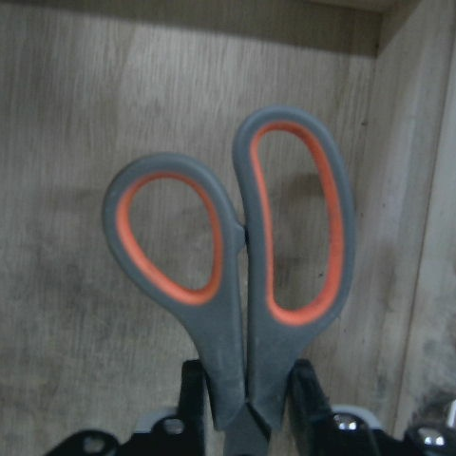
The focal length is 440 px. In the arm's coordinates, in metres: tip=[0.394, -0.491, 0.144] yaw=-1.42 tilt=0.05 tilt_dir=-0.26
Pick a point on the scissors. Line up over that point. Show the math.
Scissors: at (246, 391)
Spot straight below the gripper: (246, 388)
Offset right in the picture ≈ -0.001 m
Offset up in the picture ≈ 0.005 m
Picture right, in the arm's axes = (cos(yaw), sin(yaw)) = (cos(-1.42), sin(-1.42)) = (0.150, -0.989)
Picture up, in the arm's axes = (-sin(yaw), cos(yaw)) = (0.989, 0.150)
Move = offset right × picture right + offset up × picture up = -0.001 × (0.150, -0.989) + 0.005 × (0.989, 0.150) = (0.005, 0.002) m
Target = tip + move = (0.394, -0.491) + (0.005, 0.002) = (0.399, -0.489) m
Distance to move = √(0.005² + 0.002²) = 0.005 m
Already lined up (within 0.02 m)? 0.005 < 0.02, so yes
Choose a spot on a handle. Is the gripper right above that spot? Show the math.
Handle: at (280, 332)
Spot straight below the gripper: (246, 388)
Offset right in the picture ≈ 0.010 m
Offset up in the picture ≈ 0.026 m
Picture right, in the arm's axes = (cos(yaw), sin(yaw)) = (cos(-1.42), sin(-1.42)) = (0.150, -0.989)
Picture up, in the arm's axes = (-sin(yaw), cos(yaw)) = (0.989, 0.150)
Move = offset right × picture right + offset up × picture up = 0.010 × (0.150, -0.989) + 0.026 × (0.989, 0.150) = (0.027, -0.006) m
Target = tip + move = (0.394, -0.491) + (0.027, -0.006) = (0.421, -0.497) m
Distance to move = √(0.027² + (-0.006)²) = 0.028 m
Lined up (within 0.02 m)? 0.028 ≥ 0.02, so no
